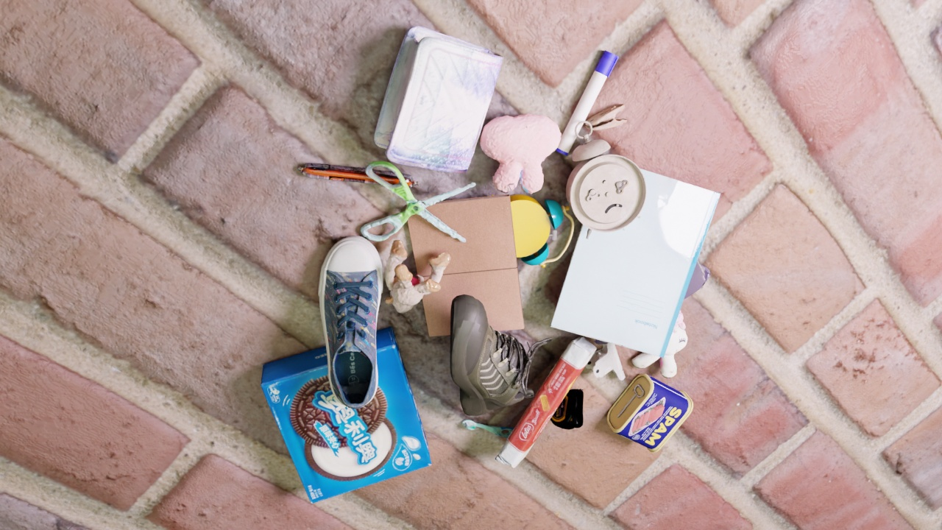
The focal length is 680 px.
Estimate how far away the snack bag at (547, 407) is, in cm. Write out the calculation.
Edges: (588, 339), (504, 463)
Actual size parallel to the image plane ≈ 23.4 cm
Apparent size = sqrt((588 - 504)^2 + (463 - 339)^2) = 150 px
Depth = focal length * actual size / apparent size = 680 * 23.4 / 150 = 106.1 cm
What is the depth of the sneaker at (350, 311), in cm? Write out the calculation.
Edges: (350, 236), (350, 407)
Actual size parallel to the image plane ≈ 22.6 cm
Apparent size = 407 - 236 = 171 px
Depth = focal length * actual size / apparent size = 680 * 22.6 / 171 = 89.9 cm
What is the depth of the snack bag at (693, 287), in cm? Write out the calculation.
Edges: (605, 343), (706, 267)
Actual size parallel to the image plane ≈ 19.1 cm
Apparent size = sqrt((706 - 605)^2 + (343 - 267)^2) = 126 px
Depth = focal length * actual size / apparent size = 680 * 19.1 / 126 = 103.1 cm
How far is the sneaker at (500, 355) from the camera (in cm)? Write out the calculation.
Edges: (471, 295), (471, 416)
Actual size parallel to the image plane ≈ 17.1 cm
Apparent size = 416 - 295 = 121 px
Depth = focal length * actual size / apparent size = 680 * 17.1 / 121 = 96.1 cm
